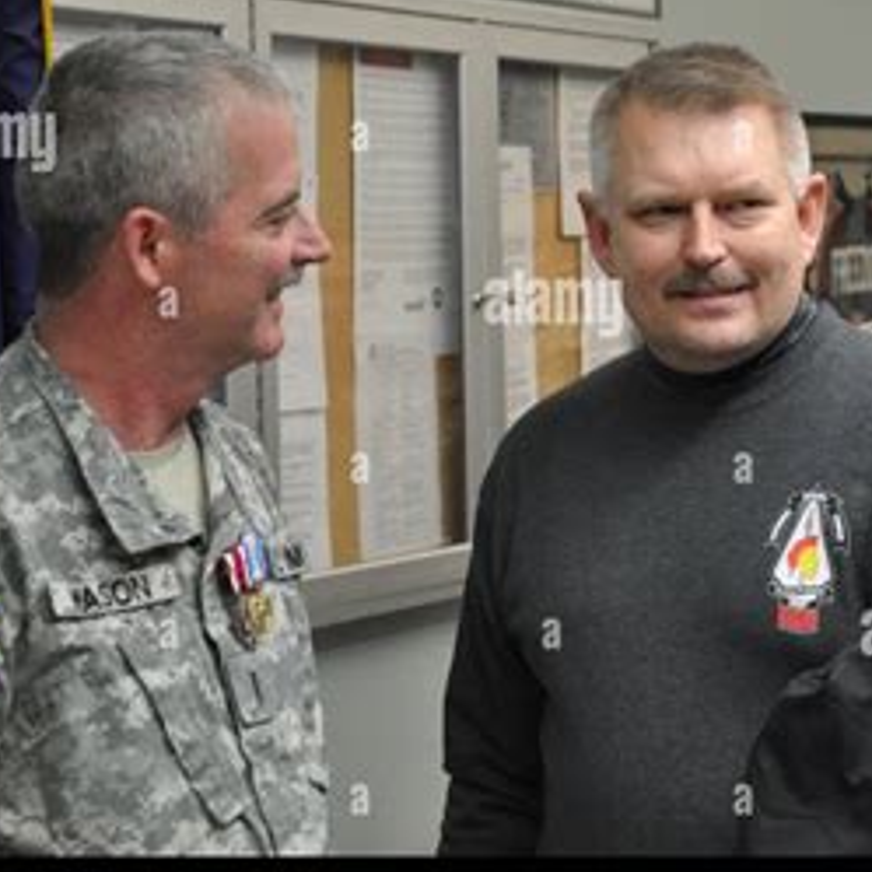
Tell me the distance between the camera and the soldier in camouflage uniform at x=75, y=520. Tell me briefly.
Close to 7.2 feet.
